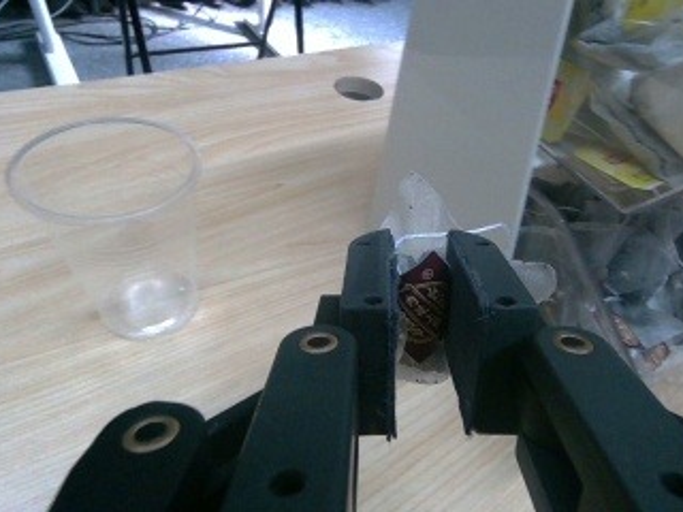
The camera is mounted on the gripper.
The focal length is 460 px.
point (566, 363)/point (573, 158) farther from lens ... point (573, 158)
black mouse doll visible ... no
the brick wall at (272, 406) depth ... no brick wall in view
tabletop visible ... yes
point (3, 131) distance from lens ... 35.1 centimetres
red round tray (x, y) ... not in this picture
